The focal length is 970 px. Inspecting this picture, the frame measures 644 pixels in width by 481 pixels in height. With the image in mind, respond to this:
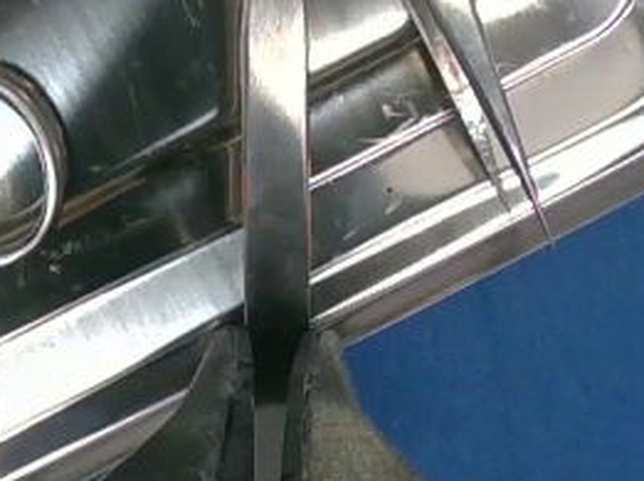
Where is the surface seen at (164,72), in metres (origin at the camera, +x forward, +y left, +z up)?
(0.143, 0.023, 0.025)

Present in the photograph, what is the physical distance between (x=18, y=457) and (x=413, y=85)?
85 millimetres

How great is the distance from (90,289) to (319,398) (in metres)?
0.052

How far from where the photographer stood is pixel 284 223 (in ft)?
0.461

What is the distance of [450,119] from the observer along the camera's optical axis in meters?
0.149

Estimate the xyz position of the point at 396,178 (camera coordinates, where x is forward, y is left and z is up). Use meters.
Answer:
(0.151, -0.012, 0.010)

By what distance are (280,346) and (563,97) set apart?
0.060 metres

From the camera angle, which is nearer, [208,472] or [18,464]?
[208,472]

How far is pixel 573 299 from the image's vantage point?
0.529ft

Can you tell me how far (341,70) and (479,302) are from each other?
45mm

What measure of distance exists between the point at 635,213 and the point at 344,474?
0.088 meters

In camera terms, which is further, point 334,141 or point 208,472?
point 334,141

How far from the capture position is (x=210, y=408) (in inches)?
4.31

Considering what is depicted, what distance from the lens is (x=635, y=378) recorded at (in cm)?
16.6

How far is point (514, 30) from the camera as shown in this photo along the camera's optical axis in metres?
0.147

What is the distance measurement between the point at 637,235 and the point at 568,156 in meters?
0.019

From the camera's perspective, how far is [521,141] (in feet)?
0.498

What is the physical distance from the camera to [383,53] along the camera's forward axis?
146 millimetres

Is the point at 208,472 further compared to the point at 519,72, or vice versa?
the point at 519,72

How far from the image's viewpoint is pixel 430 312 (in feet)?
0.520

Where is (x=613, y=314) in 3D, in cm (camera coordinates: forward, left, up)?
(16.3, -4.9, -1.2)
